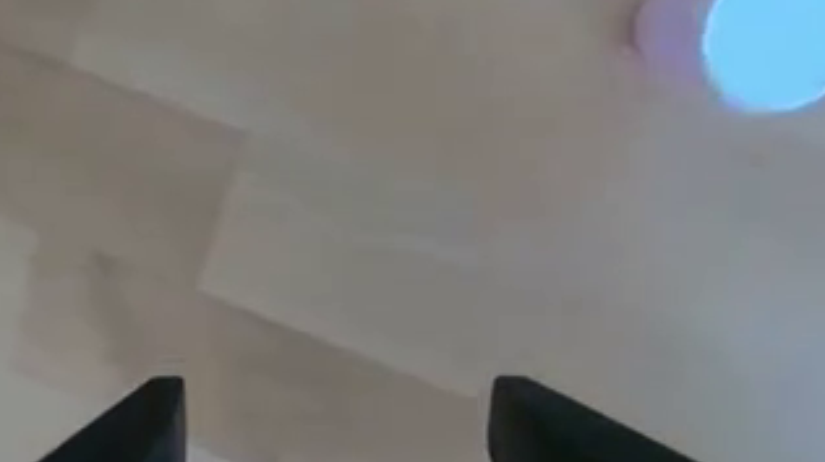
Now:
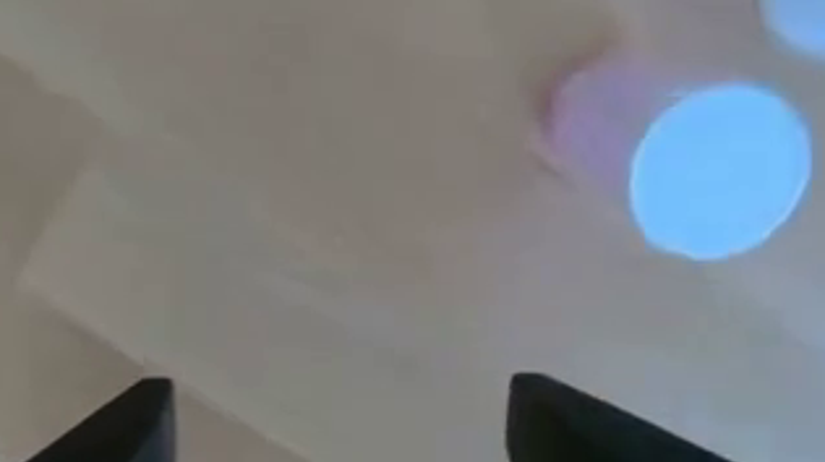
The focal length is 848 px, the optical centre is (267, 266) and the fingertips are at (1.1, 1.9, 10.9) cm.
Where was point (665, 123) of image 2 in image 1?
out of view
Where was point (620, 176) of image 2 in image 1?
[696, 58]
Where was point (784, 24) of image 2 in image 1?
out of view
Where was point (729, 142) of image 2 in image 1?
out of view
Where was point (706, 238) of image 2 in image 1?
[783, 92]
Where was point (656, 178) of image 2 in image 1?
[726, 44]
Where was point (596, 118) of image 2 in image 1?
[670, 22]
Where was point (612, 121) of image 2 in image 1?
[682, 16]
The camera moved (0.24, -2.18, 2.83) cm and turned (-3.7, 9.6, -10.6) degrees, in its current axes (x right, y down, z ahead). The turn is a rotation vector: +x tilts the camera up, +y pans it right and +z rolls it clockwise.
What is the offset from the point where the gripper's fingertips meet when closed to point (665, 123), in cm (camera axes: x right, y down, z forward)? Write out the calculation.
Same point in image 1: out of view, so can't triangulate
Depth by eye ≈ 12.8 cm
Right of the camera = (x - centre x) · depth / focal length = (665 - 267) · 12.8 / 848 = 6.0 cm
Down from the camera = (y - centre y) · depth / focal length = (123 - 266) · 12.8 / 848 = -2.2 cm
Offset = (right, down, depth) - fingertips = (6.0, -2.2, 12.8) - (1.1, 1.9, 10.9) = (4.9, -4.1, 1.9) cm
Is that point where the fingertips would close? no
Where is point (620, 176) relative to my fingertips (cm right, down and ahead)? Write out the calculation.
Same point in image 1: (696, 58)
Lens distortion: small
With the camera's turn undone = (696, 58) rotated by (3.7, -9.6, 10.6) degrees = (569, 82)
Disparity in y = 82 - 176 = -94 px
Pixels from centre = 82 - 266 = -184 px
Depth = (focal length · move down - pixels from centre · move ahead) / disparity = (848 · (-2.18) - (-184) · 2.83) / (-94) = (-1848.64 - (-520.72)) / (-94) = -1327.92 / (-94) = 14.1 cm
Right of the camera = (x - centre x) · depth / focal length = (620 - 267) · 14.1 / 848 = 5.9 cm
Down from the camera = (y - centre y) · depth / focal length = (176 - 266) · 14.1 / 848 = -1.5 cm
Offset = (right, down, depth) - fingertips = (5.9, -1.5, 14.1) - (1.1, 1.9, 10.9) = (4.8, -3.4, 3.2) cm
Is that point where the fingertips would close? no
